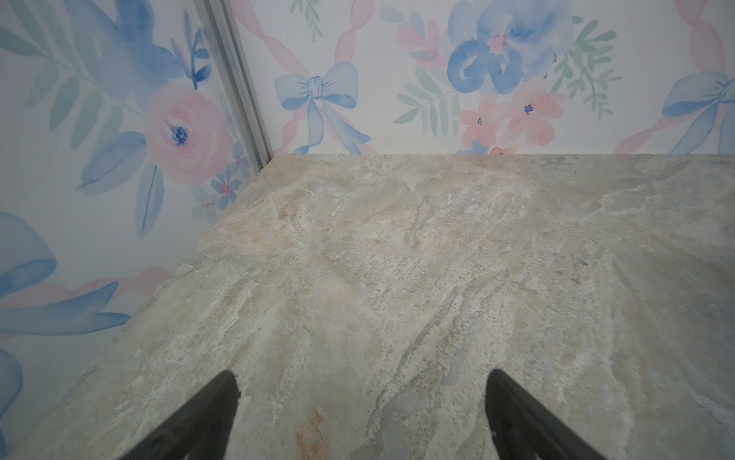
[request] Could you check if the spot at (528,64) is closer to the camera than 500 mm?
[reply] yes
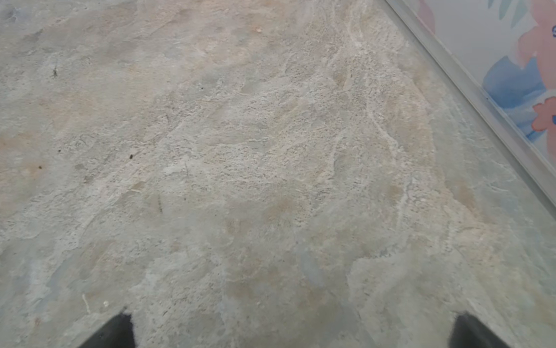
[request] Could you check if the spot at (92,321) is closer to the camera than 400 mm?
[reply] yes
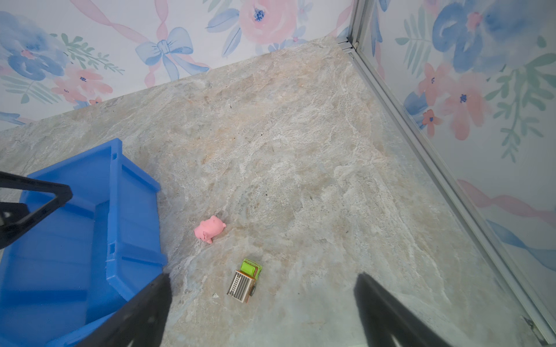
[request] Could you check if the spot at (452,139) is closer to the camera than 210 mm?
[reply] no
